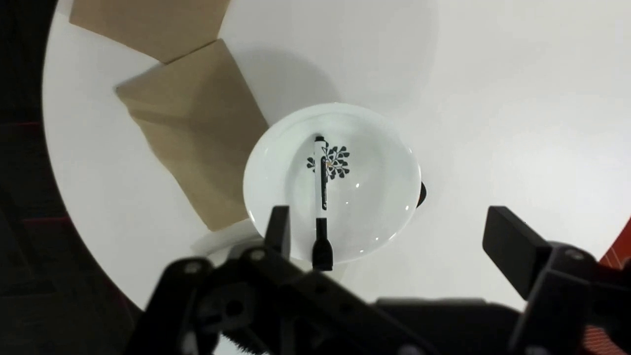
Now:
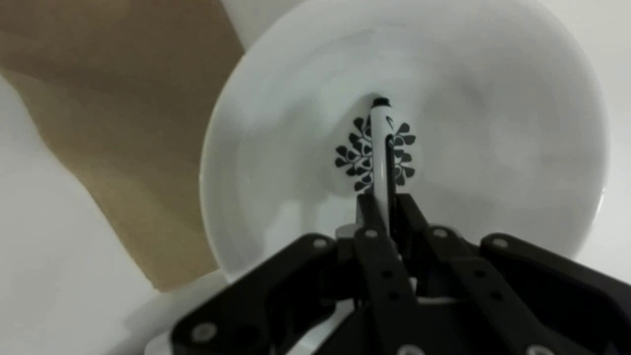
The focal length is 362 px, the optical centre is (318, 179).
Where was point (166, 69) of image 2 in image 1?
[218, 118]
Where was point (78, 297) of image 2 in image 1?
[167, 232]
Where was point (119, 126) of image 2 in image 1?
[193, 146]
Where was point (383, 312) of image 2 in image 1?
on the gripper
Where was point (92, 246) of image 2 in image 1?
[175, 206]
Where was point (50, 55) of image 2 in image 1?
[159, 111]
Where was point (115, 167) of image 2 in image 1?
[190, 166]
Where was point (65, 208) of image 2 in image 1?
[162, 186]
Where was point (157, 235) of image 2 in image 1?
[210, 201]
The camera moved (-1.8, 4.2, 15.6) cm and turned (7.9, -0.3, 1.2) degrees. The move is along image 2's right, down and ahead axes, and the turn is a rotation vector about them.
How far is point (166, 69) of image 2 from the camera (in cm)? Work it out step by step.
Same point in image 1: (218, 118)
Lens distortion: small
Corrected for the turn = (218, 118) rotated by (-7.9, 0.3, -1.2) degrees = (221, 171)
Shift in y = 171 − 69 = 102 px
Pixels from centre = 171 − 179 = -8 px
Depth = (focal length × move down − pixels from centre × move ahead) / shift = (362 × 4.2 − (-8) × 15.6) / 102 = (1520.4 − (-124.8)) / 102 = 1645.2 / 102 = 16.1 cm
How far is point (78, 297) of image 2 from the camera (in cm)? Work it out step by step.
Same point in image 1: (167, 232)
Lens distortion: small
Corrected for the turn = (167, 232) rotated by (-7.9, 0.3, -1.2) degrees = (166, 287)
Shift in x = 166 − 78 = 88 px
Pixels from centre = 166 − 318 = -152 px
Depth = (focal length × move right − pixels from centre × move ahead) / shift = (362 × (-1.8) − (-152) × 15.6) / 88 = (-651.6 − (-2371.2)) / 88 = 1719.6 / 88 = 19.5 cm
